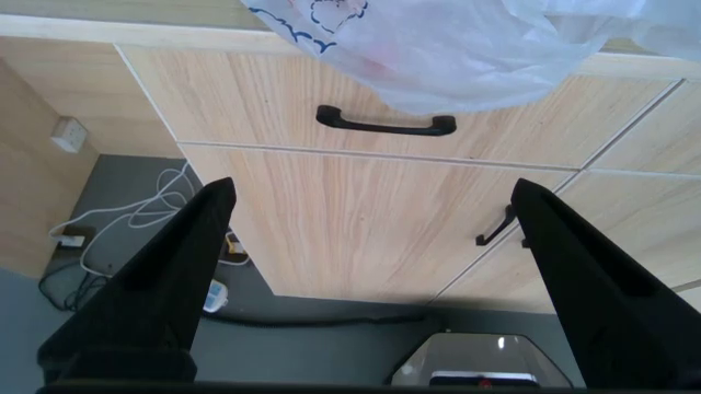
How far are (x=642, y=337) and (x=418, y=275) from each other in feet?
2.36

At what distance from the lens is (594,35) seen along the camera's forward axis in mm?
198

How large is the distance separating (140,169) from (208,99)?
100.8cm

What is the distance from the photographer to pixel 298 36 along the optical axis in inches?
9.75

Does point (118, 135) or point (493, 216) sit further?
point (118, 135)

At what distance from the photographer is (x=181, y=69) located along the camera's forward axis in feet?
1.02

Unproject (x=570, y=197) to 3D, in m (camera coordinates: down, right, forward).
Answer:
(-0.008, 0.280, 0.460)

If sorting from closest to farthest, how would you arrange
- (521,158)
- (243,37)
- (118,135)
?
(243,37) < (521,158) < (118,135)

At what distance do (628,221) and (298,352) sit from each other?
0.81 m

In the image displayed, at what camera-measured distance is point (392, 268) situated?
749mm

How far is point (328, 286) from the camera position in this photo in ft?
2.93

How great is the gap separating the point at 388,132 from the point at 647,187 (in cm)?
32.7

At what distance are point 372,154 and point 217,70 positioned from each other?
0.18 metres

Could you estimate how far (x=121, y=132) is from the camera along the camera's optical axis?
1113 millimetres

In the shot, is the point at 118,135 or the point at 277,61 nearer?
the point at 277,61

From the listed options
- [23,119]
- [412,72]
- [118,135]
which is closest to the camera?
[412,72]

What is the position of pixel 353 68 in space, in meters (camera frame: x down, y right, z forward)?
(-0.088, 0.004, 0.238)

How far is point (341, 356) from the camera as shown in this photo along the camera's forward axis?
0.99 meters

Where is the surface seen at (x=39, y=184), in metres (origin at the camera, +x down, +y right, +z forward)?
(-0.055, -0.849, 1.018)

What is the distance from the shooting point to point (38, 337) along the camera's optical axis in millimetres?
995

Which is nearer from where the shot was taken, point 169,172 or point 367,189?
point 367,189

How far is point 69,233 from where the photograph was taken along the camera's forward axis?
1.09 m

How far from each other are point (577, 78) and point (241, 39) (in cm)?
26.7
